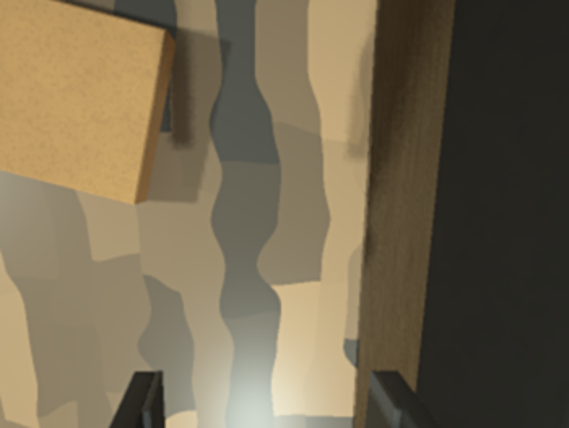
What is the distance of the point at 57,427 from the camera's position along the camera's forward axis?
225mm

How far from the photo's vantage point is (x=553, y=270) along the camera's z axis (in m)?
0.556

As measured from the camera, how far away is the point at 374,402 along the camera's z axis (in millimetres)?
124

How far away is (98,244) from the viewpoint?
21.5 cm

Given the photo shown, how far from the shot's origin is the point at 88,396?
0.735ft

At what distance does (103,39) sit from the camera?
0.604 feet

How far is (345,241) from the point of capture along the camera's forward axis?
22.3 cm

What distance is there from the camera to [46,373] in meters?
0.221

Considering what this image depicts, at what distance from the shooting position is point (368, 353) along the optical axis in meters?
0.965
